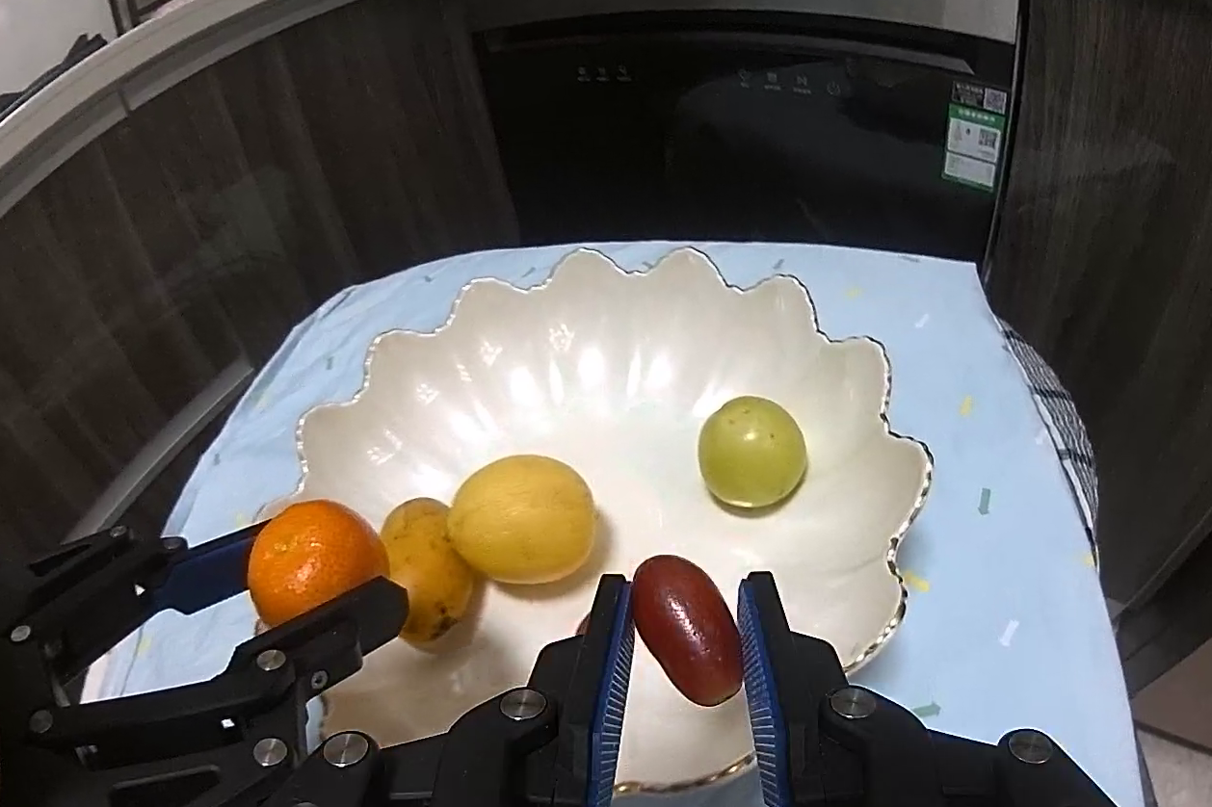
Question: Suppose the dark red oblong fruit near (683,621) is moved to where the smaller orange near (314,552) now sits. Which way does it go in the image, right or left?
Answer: Left.

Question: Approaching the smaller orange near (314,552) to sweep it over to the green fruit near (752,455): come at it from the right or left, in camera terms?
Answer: Left.

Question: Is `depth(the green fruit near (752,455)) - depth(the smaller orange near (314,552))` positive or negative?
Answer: Positive.

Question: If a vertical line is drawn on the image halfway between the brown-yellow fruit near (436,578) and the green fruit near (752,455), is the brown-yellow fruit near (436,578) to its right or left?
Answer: Left.

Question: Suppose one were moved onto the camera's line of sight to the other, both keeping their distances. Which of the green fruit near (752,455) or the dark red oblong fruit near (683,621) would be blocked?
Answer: The green fruit.

